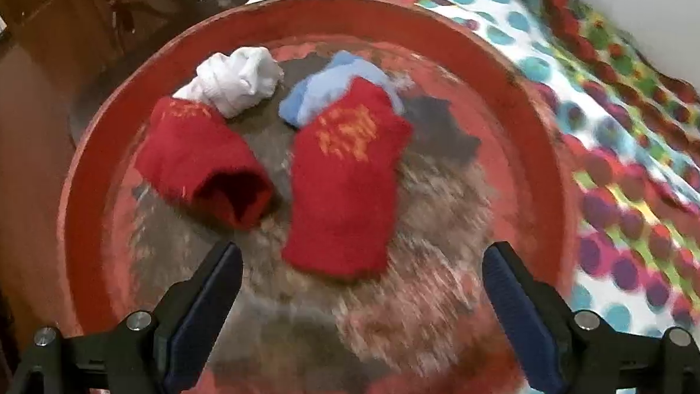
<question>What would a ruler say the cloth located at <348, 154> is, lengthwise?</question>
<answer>roughly 9.8 centimeters</answer>
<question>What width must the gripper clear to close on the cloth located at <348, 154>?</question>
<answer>roughly 5.4 centimeters</answer>
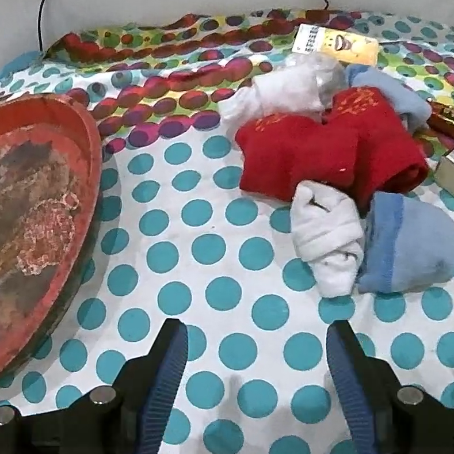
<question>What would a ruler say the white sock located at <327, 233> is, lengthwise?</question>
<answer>roughly 7.2 centimeters</answer>
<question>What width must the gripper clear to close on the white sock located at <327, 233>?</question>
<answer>roughly 4.4 centimeters</answer>
